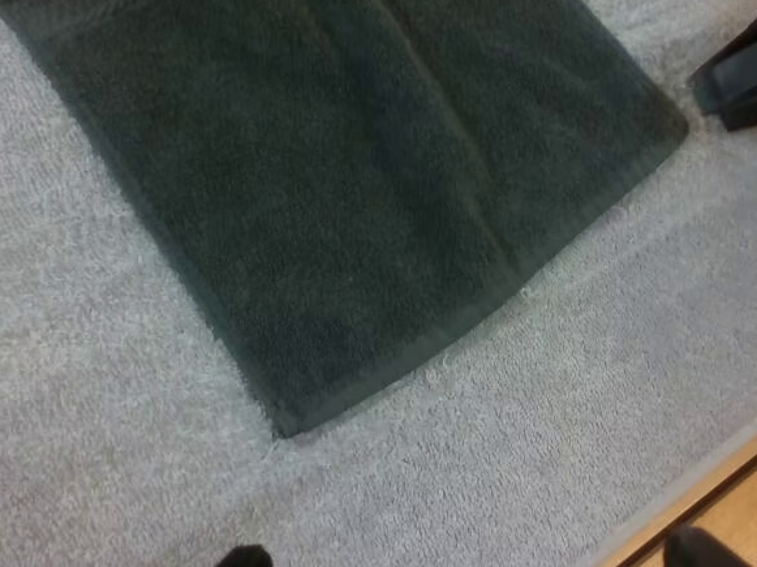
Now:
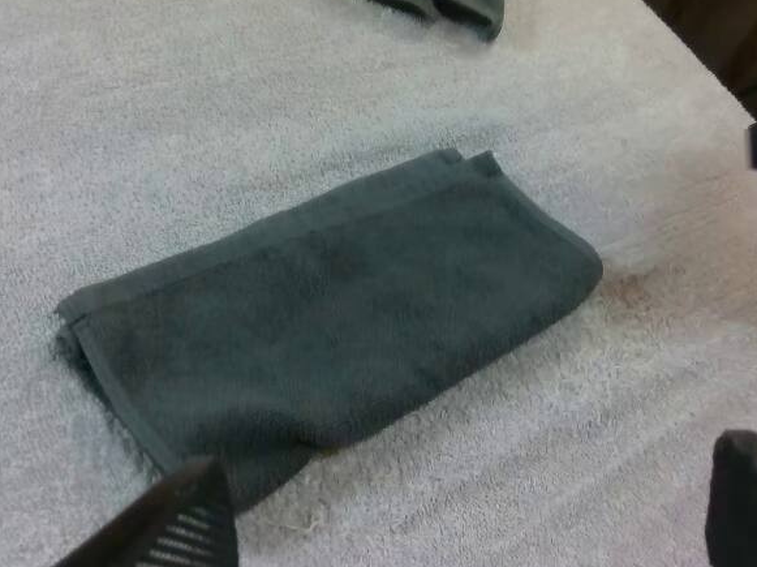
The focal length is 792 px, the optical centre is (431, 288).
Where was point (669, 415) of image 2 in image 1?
[693, 209]
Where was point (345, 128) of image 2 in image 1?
out of view
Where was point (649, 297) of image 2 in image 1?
[691, 71]
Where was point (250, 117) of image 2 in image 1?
out of view
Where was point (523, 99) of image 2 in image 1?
out of view
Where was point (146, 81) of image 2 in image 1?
out of view
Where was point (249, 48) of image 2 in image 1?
out of view
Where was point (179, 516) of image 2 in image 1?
on the gripper
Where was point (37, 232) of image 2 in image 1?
out of view
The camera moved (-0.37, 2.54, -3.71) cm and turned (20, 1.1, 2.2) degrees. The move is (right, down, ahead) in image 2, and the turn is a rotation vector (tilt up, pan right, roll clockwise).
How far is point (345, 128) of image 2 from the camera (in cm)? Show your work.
Match in image 1: out of view, so can't triangulate
Depth ≈ 45.4 cm
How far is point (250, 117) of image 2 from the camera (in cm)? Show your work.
Match in image 1: out of view, so can't triangulate
Depth ≈ 43.1 cm
